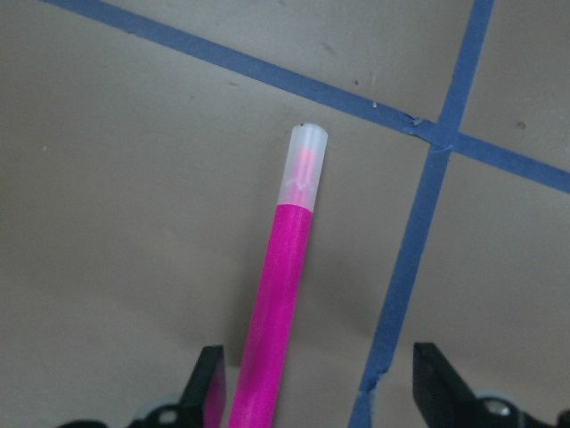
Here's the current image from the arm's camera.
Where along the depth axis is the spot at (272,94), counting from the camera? 18.7 cm
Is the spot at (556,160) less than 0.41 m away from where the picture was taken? Yes
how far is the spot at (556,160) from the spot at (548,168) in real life 0.6 cm
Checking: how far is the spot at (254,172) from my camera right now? 17.9 cm
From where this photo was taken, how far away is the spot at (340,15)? 19.7 cm
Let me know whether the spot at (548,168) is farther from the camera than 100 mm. Yes
